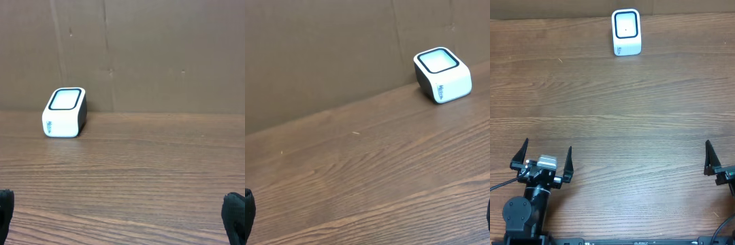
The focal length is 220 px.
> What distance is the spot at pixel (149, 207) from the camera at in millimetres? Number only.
328
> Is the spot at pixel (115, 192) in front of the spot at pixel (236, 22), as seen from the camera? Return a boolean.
True
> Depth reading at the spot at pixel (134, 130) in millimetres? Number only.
548
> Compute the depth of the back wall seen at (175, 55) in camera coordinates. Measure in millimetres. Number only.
567
